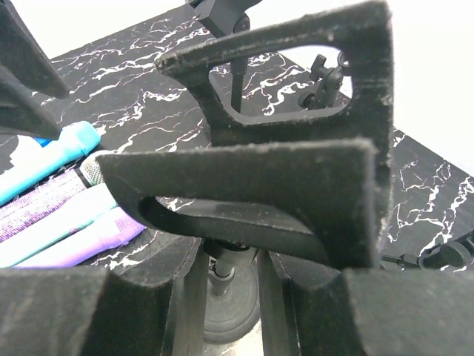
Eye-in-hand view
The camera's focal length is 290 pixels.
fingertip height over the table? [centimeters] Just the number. 24.1
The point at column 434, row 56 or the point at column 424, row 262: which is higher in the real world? point at column 434, row 56
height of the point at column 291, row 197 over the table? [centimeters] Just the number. 33.3
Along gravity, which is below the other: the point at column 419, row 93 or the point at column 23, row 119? point at column 419, row 93
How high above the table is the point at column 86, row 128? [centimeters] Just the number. 4.3
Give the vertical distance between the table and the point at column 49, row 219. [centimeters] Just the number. 3.4
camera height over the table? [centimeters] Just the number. 37.8
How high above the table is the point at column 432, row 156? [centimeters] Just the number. 0.0
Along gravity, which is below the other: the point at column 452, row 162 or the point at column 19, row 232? point at column 452, row 162
